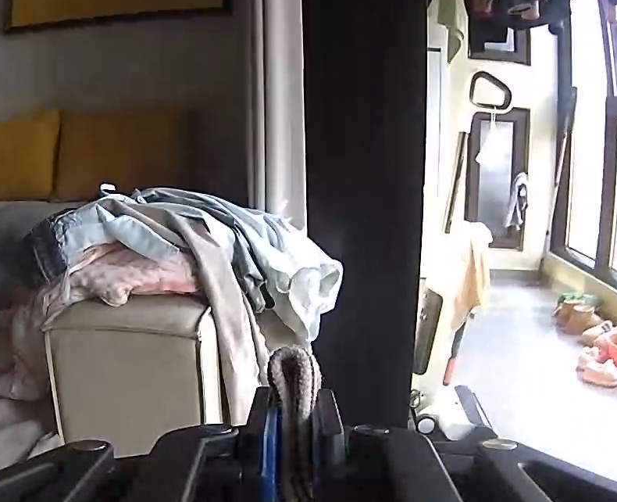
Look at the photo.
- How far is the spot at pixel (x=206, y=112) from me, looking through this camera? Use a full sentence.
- Along the camera's viewing axis, the spot at pixel (x=206, y=112) is 1.56 m out.
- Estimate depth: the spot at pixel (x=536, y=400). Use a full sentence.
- The estimated depth of the spot at pixel (x=536, y=400) from the camera is 2.01 m.
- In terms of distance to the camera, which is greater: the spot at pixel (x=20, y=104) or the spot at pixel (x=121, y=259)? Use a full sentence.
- Of the spot at pixel (x=20, y=104) and the spot at pixel (x=121, y=259), the more distant from the viewpoint is the spot at pixel (x=20, y=104).
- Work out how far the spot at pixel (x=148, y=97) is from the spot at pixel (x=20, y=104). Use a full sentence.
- distance from the spot at pixel (x=148, y=97) to the spot at pixel (x=20, y=104) is roughly 0.41 m
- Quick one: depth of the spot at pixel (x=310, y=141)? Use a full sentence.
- The spot at pixel (x=310, y=141) is at a depth of 1.20 m.
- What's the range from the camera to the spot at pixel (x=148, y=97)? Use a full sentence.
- The distance from the camera to the spot at pixel (x=148, y=97) is 1.56 m.
